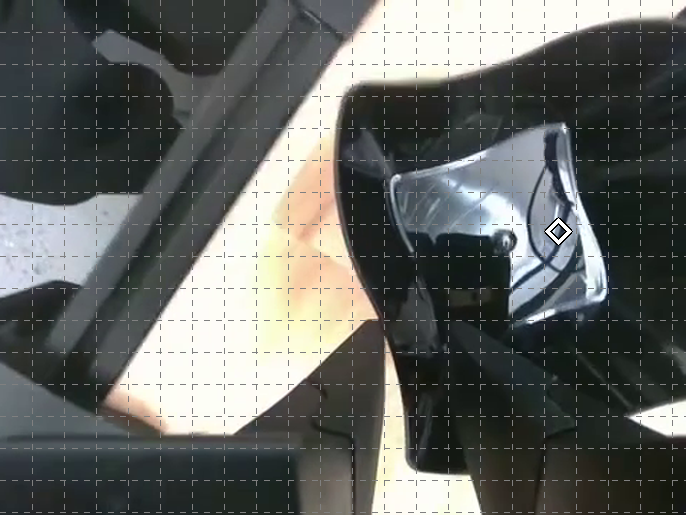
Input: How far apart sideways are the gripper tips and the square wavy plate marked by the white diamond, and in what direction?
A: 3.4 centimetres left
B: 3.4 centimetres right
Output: B
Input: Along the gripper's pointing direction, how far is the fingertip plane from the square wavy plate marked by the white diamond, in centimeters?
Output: 1.0 centimetres
